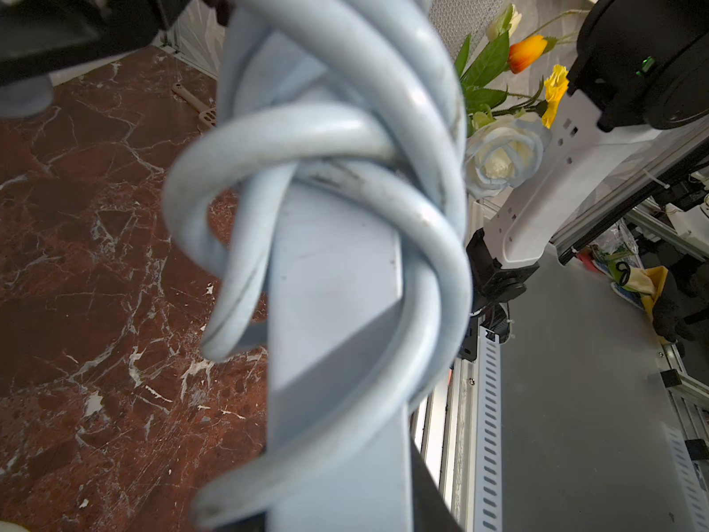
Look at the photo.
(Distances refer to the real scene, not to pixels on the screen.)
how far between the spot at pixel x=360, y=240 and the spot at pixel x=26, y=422 Around 15.5 in, point to point.
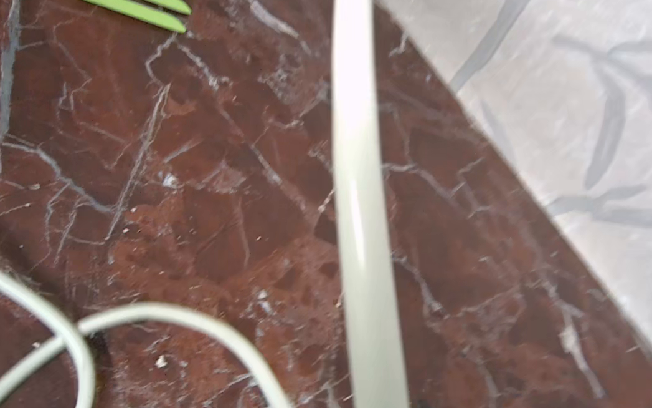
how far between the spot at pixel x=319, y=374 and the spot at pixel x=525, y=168 Around 14.7 in, point to point.
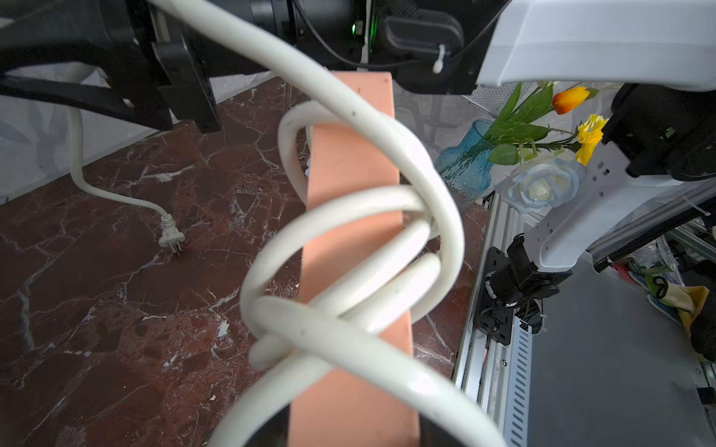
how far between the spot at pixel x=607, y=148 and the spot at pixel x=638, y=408 Around 20.5 in, point to point.
